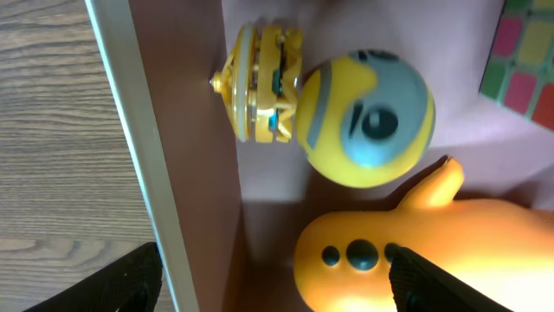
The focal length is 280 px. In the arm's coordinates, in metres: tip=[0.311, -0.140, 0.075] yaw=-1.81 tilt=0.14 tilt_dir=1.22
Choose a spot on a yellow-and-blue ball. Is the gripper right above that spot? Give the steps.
Yellow-and-blue ball: pixel (366, 108)
Where the gripper would land: (295, 154)
Offset right in the image ≈ 0.029 m
Offset up in the image ≈ 0.043 m
Image right, in the arm's axes = (cos(yaw), sin(yaw)) = (cos(-1.81), sin(-1.81)) = (-0.237, -0.972)
Image up, in the arm's axes = (-sin(yaw), cos(yaw)) = (0.972, -0.237)
Move = offset right * image right + offset up * image up = 0.029 * (-0.237, -0.972) + 0.043 * (0.972, -0.237) = (0.035, -0.038) m
New position = tip + move = (0.311, -0.140) + (0.035, -0.038) = (0.346, -0.178) m
Distance to move = sqrt(0.035^2 + (-0.038)^2) = 0.052 m
Lined up (within 0.02 m)? 0.052 >= 0.02, so no
